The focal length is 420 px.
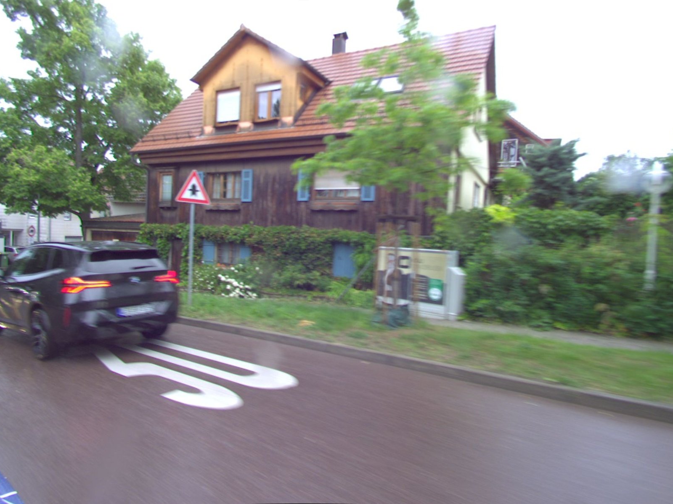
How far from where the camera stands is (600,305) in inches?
329

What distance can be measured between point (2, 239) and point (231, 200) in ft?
85.0

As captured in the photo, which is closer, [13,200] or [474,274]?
[474,274]

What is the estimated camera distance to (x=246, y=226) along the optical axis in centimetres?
1512

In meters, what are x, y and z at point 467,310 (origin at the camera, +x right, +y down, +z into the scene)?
(2.96, 1.29, 9.77)

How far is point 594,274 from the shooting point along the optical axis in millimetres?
9041

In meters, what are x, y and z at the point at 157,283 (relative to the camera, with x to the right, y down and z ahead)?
(-2.38, 0.41, 5.42)

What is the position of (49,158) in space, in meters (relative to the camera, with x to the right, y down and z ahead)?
(-12.62, -3.99, 17.60)

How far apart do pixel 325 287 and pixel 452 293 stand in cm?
430

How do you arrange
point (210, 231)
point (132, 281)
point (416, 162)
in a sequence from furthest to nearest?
1. point (210, 231)
2. point (416, 162)
3. point (132, 281)

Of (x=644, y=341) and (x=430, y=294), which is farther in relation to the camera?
(x=430, y=294)

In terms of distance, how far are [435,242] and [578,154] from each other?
16.4 ft

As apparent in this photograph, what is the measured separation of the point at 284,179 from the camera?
1441 centimetres

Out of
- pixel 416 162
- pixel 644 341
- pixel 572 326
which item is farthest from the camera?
pixel 572 326

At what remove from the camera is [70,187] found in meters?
17.3

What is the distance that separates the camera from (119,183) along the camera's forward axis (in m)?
23.7

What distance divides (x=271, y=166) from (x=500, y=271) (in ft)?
27.8

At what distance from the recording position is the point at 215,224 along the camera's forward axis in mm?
15685

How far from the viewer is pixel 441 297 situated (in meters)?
9.55

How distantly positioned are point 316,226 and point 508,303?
6.64 meters

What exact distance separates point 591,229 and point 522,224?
1.52 meters

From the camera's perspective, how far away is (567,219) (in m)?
10.7

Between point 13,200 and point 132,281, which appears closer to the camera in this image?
point 132,281
